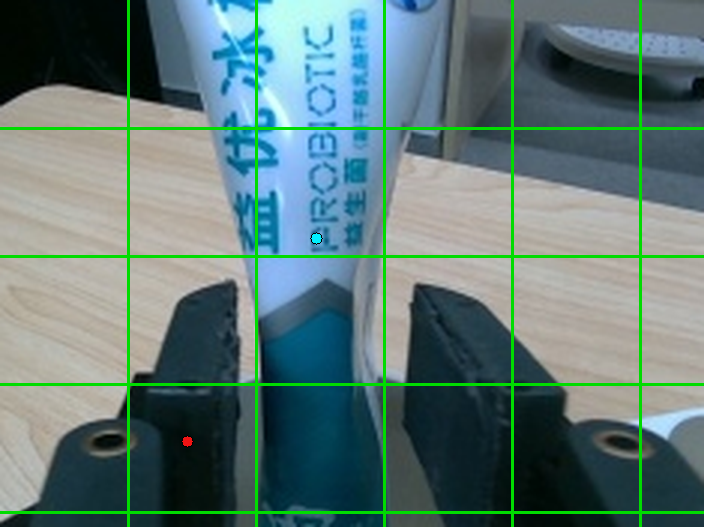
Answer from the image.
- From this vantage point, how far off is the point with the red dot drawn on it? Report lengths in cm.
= 7.1
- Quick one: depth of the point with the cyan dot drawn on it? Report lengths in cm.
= 7.8
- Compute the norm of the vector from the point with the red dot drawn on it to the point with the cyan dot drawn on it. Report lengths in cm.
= 2.8
